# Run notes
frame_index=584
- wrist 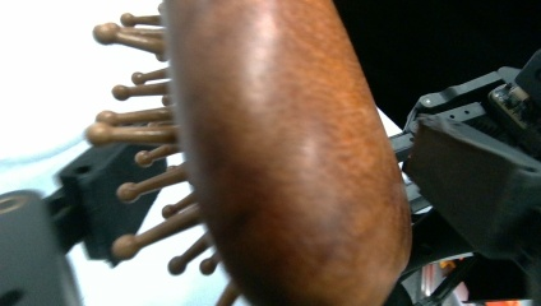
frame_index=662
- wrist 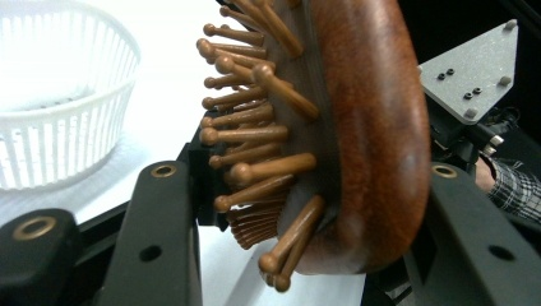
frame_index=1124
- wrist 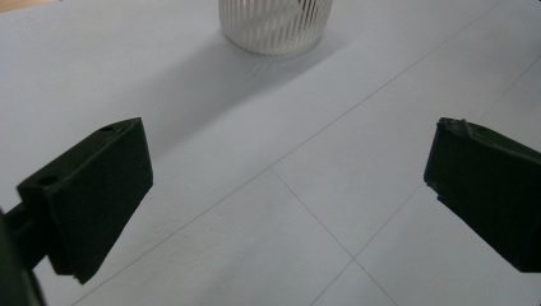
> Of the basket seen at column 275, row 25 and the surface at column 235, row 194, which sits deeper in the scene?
Farther: the basket seen at column 275, row 25
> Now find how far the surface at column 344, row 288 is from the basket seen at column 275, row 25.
Around 23.1 centimeters, point to point.
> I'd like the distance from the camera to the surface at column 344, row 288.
About 18.6 centimeters from the camera.
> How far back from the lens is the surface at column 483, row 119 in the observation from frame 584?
16.8 centimeters from the camera.
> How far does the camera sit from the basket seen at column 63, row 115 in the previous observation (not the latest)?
Maybe 15.8 centimeters.
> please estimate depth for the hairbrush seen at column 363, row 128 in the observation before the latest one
I'd say 5.6 centimeters.
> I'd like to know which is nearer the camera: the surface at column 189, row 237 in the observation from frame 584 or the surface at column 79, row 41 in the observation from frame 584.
That would be the surface at column 189, row 237 in the observation from frame 584.
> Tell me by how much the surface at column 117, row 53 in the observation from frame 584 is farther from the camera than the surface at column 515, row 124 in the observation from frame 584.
About 10.3 centimeters.
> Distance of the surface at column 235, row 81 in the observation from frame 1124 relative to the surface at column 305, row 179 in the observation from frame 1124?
Just about 12.1 centimeters.
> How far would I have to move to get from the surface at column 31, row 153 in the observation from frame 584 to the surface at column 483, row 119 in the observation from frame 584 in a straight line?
28.8 centimeters or so.
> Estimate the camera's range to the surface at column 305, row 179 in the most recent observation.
It's roughly 22.6 centimeters from the lens.
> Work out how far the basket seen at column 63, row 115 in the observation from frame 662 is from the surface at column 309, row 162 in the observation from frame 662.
15.5 centimeters or so.
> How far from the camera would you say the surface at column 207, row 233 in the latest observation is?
It's about 19.3 centimeters away.
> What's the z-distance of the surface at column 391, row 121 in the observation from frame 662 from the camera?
5.4 centimeters from the camera.
